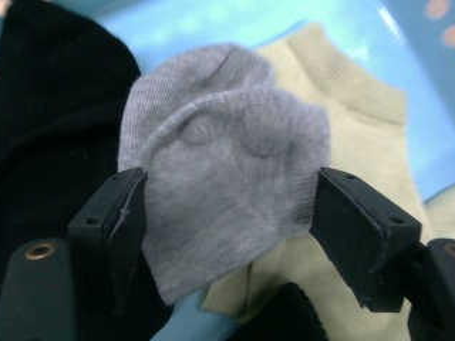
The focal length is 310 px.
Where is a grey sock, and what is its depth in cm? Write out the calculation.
Location: (235, 154)
Edge pixels: (146, 220), (327, 127)
Size in pixels = sqrt((327 - 146)**2 + (220 - 127)**2) = 203 px
Real size ~ 6.0 cm
Distance from the camera = focal length * real size / size in pixels = 310 * 6.0 / 203 = 9.2 cm
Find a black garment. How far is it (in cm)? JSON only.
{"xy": [287, 321], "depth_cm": 11.5}
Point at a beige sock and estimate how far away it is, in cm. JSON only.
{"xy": [319, 74], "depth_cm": 14.1}
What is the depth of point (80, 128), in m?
0.110
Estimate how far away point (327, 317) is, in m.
0.125
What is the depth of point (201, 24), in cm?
14.2
